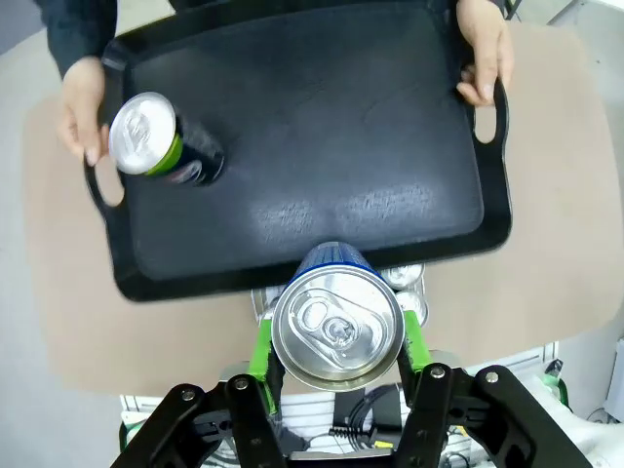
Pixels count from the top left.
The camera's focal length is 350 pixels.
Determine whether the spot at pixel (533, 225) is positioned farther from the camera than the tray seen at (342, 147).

yes

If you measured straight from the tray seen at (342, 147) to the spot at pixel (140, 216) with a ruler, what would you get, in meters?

0.253

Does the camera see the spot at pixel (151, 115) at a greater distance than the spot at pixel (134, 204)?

no

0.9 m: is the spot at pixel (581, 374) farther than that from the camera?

yes

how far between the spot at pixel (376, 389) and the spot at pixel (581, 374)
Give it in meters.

1.511

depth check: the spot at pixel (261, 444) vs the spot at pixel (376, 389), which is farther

spot at pixel (376, 389)

